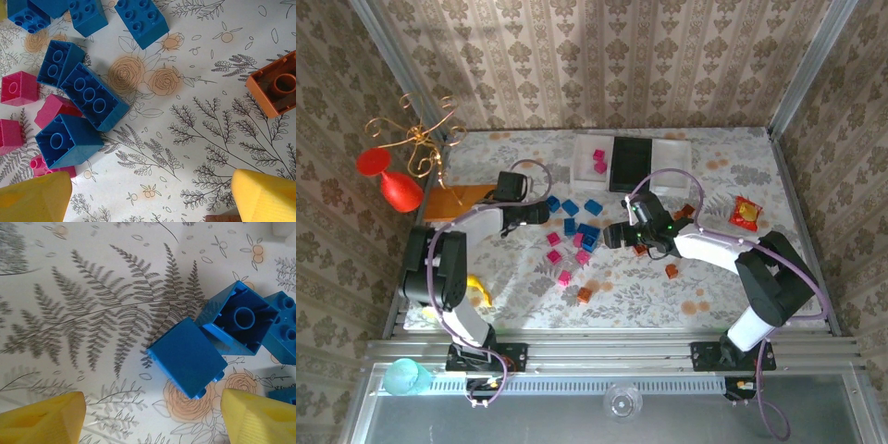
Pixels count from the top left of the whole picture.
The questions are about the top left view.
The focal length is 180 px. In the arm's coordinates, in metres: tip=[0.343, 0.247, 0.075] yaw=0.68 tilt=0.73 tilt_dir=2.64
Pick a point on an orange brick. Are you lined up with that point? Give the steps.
Orange brick: at (275, 88)
Where the gripper would land if lowered straight down: (174, 169)
Offset right in the picture ~ 0.073 m
Offset up in the picture ~ 0.053 m
Picture right, in the arm's axes = (cos(yaw), sin(yaw)) = (cos(0.68), sin(0.68)) = (0.778, 0.629)
Picture up, in the arm's axes = (-sin(yaw), cos(yaw)) = (-0.629, 0.778)
Move = offset right * picture right + offset up * picture up = 0.073 * (0.778, 0.629) + 0.053 * (-0.629, 0.778) = (0.023, 0.087) m
New position = tip + move = (0.343, 0.247) + (0.023, 0.087) = (0.366, 0.334) m
Length of the move = sqrt(0.023**2 + 0.087**2) = 0.090 m
Lined up (within 0.02 m)? 0.090 >= 0.02, so no
